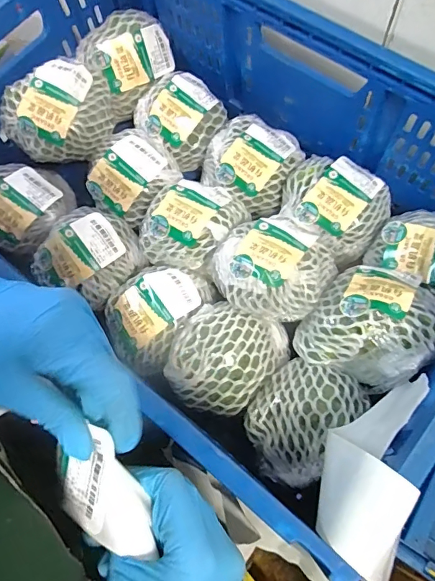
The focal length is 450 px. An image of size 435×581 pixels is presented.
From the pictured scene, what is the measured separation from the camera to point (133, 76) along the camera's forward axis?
594mm

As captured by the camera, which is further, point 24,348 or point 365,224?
point 365,224

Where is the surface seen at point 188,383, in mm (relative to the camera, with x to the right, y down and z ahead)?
(-29, 93, 450)

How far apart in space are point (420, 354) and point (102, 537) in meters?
0.30

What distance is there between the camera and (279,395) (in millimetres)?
438

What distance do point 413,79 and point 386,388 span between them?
292mm

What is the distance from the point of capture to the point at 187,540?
0.23m

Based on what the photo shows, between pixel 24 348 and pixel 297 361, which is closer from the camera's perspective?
pixel 24 348

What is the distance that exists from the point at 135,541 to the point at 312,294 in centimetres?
28.3

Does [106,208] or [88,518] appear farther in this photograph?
[106,208]

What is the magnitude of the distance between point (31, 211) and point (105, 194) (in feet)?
0.29

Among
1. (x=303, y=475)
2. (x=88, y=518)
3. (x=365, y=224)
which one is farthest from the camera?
(x=365, y=224)

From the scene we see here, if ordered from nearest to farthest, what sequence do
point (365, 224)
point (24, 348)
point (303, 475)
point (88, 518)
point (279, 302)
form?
1. point (24, 348)
2. point (88, 518)
3. point (303, 475)
4. point (279, 302)
5. point (365, 224)

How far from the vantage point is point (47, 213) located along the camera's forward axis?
548 mm

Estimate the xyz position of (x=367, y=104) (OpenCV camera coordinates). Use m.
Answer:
(0.160, -0.198, 0.480)

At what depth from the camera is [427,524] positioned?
49.2 centimetres

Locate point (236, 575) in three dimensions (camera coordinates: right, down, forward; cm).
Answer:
(1.0, 15.2, 24.0)

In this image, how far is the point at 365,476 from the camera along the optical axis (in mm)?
303

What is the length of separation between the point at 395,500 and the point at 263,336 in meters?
0.21

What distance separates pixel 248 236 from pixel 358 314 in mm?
132

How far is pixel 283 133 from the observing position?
0.57 meters

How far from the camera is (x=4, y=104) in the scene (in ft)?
1.75

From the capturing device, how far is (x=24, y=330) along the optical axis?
0.764ft
